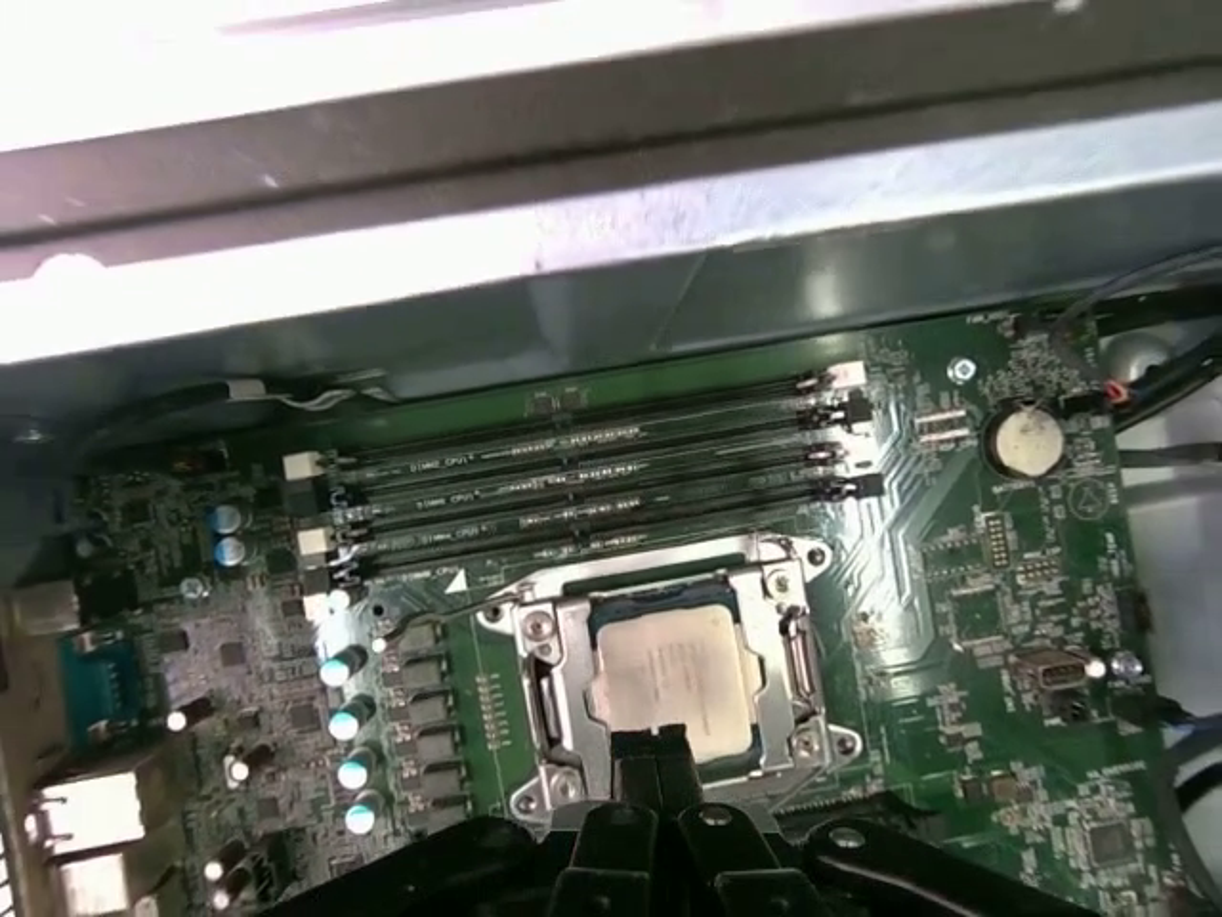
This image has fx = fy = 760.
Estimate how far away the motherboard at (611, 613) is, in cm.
21.0
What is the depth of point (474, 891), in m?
0.101
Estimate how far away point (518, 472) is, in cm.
21.5
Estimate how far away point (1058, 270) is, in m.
0.183
